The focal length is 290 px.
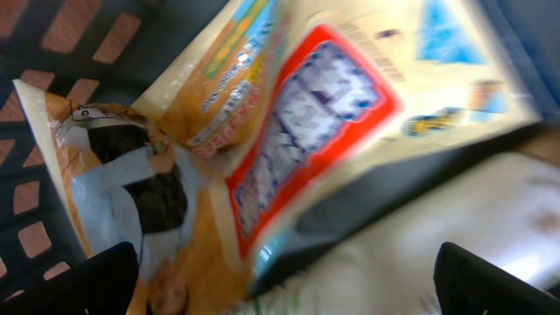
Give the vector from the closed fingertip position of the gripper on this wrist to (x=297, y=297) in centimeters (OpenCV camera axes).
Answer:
(0.9, 3.8, 5.1)

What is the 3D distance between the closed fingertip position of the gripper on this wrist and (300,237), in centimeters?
8.0

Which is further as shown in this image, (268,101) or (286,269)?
(286,269)

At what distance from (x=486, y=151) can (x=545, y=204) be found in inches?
1.87

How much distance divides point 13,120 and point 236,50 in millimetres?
99

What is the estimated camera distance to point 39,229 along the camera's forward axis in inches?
6.16

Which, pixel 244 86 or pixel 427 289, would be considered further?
pixel 244 86

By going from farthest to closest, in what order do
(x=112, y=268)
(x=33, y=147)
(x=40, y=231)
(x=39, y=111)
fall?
(x=40, y=231)
(x=33, y=147)
(x=39, y=111)
(x=112, y=268)

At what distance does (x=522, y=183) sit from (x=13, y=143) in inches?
8.56

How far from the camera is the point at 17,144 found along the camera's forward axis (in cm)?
12.6

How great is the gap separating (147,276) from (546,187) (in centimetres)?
15.8

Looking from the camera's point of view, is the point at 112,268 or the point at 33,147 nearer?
the point at 112,268

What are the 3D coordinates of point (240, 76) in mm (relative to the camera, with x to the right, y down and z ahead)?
(-21, -41, 142)

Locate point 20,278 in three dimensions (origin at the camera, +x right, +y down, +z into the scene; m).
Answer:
(-0.132, 0.061, 0.142)

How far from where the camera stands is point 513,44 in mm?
137

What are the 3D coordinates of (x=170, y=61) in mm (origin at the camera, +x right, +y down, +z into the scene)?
(-59, -51, 150)

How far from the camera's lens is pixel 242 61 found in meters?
0.141

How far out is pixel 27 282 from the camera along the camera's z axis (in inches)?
5.67

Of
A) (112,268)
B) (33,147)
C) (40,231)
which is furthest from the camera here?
(40,231)

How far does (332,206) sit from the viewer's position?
0.546 ft

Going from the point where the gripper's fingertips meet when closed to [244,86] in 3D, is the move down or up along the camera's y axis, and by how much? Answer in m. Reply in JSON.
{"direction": "up", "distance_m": 0.070}

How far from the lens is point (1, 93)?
0.342 feet

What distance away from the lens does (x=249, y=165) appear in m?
0.147

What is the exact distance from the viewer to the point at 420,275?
12.1 cm

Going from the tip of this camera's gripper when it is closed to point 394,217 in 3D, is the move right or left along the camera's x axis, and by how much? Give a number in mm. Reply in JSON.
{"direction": "right", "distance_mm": 60}

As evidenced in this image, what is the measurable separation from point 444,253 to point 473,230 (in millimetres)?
44

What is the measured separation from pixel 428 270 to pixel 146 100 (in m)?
0.161
